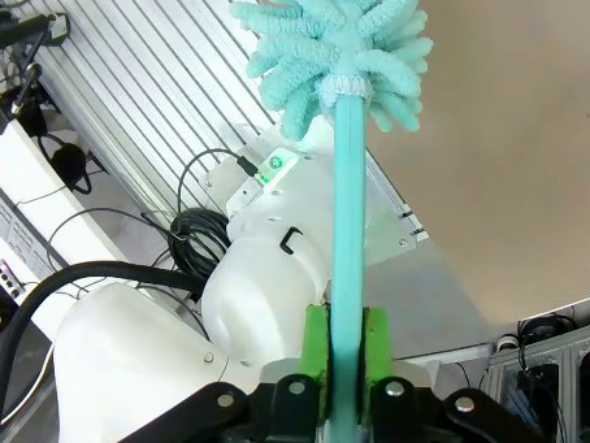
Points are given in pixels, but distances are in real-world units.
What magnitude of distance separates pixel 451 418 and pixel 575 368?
4.078 ft

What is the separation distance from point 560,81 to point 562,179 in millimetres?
88

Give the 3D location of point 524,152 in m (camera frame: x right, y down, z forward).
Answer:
(0.188, -0.055, 0.356)

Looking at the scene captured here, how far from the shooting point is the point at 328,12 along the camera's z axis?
0.12m

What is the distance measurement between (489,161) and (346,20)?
0.29 meters

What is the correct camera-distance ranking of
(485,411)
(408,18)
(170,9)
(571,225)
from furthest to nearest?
(170,9)
(571,225)
(408,18)
(485,411)

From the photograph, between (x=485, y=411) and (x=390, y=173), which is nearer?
(x=485, y=411)

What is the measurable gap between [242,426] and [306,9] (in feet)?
0.36

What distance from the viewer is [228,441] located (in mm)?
93

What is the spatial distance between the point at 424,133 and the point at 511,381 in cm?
109.2

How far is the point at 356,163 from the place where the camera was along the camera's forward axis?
0.416 ft

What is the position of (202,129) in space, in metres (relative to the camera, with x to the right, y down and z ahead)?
(-0.125, -0.123, 0.622)

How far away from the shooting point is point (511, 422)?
0.283 feet

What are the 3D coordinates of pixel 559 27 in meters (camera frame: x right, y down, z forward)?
(0.190, -0.138, 0.285)

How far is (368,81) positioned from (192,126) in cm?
52.5

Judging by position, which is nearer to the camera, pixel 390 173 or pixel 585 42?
pixel 585 42

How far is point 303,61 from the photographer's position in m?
0.13

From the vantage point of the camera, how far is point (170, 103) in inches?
23.90

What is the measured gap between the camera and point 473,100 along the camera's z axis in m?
0.35

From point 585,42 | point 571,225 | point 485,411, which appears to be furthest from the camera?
point 571,225

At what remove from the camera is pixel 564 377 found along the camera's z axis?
1.08m

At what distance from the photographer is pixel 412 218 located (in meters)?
0.53
